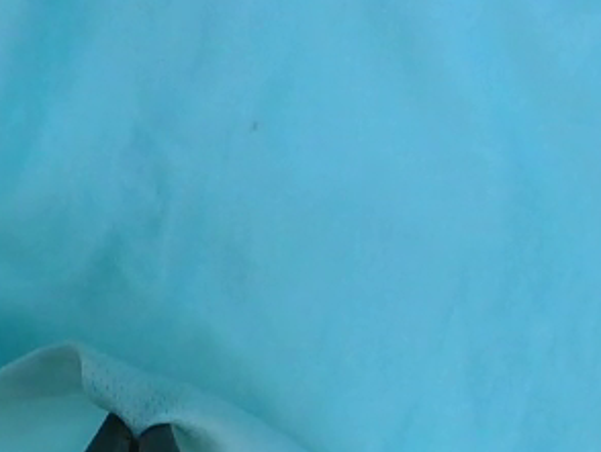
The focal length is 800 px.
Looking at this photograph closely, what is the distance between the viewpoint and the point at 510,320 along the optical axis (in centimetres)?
32.1

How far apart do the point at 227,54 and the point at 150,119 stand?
32 mm

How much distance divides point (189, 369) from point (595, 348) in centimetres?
17.4

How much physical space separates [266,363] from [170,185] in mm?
72

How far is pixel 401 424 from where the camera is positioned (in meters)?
0.308

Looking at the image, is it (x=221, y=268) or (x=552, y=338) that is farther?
(x=552, y=338)

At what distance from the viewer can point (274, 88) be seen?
0.263 m

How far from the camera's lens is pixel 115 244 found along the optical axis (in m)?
0.248

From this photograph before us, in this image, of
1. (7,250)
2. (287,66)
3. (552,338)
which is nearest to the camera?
(7,250)

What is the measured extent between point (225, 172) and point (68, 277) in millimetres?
60

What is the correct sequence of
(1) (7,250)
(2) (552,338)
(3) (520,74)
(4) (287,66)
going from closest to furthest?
(1) (7,250) < (4) (287,66) < (3) (520,74) < (2) (552,338)

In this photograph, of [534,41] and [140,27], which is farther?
[534,41]

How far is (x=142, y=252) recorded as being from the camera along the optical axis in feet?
0.827

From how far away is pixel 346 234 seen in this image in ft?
0.930

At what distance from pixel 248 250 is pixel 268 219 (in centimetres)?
1.2

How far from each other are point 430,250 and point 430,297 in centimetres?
1.8

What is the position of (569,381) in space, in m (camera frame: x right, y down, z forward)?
(0.108, 0.064, 0.340)

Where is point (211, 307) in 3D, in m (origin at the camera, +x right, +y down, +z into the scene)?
(-0.030, 0.027, 0.266)

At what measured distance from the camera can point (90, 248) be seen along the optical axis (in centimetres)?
24.5

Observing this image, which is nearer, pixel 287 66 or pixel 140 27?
pixel 140 27

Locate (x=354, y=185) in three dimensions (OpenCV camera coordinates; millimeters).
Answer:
(17, -13, 282)

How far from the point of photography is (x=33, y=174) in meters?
0.234

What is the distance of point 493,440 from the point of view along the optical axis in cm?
32.9
